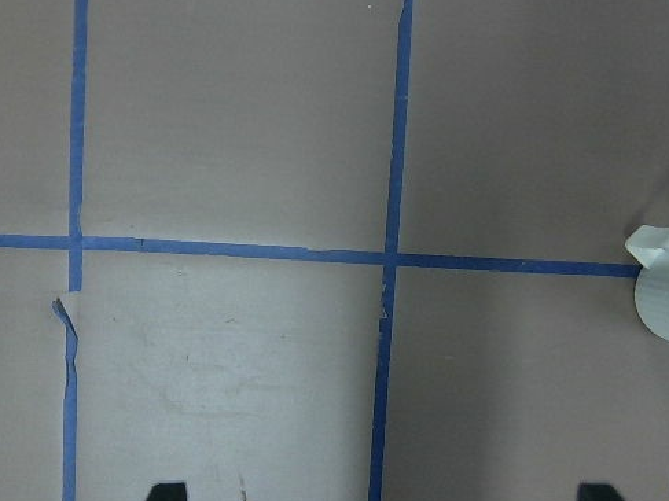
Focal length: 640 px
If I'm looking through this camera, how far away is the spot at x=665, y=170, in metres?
0.487
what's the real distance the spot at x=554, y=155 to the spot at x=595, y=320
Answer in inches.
5.1
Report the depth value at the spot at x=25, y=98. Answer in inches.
18.8
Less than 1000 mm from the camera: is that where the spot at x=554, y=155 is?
Yep
